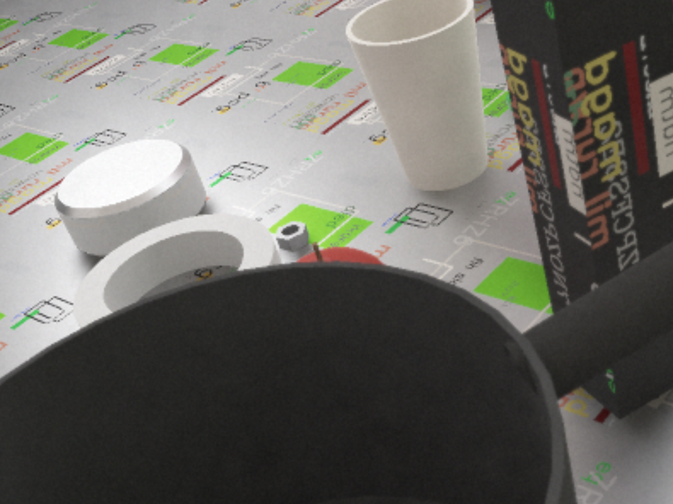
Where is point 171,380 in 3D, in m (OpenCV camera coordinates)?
(-0.059, 0.046, 0.382)

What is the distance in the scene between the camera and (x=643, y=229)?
1.233 ft

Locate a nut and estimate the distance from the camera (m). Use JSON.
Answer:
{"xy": [292, 235], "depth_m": 0.589}

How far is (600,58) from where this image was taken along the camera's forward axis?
1.106 feet

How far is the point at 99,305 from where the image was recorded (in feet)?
1.815

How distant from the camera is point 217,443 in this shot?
1.310 feet

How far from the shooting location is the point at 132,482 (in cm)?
39.0

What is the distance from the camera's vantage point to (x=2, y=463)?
1.159 ft

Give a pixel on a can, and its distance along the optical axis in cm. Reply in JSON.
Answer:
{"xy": [128, 194], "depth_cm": 62.4}

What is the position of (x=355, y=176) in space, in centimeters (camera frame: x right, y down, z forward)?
(1.2, -4.6, 64.4)

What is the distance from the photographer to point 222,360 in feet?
1.254

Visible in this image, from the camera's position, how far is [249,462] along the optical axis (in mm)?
406
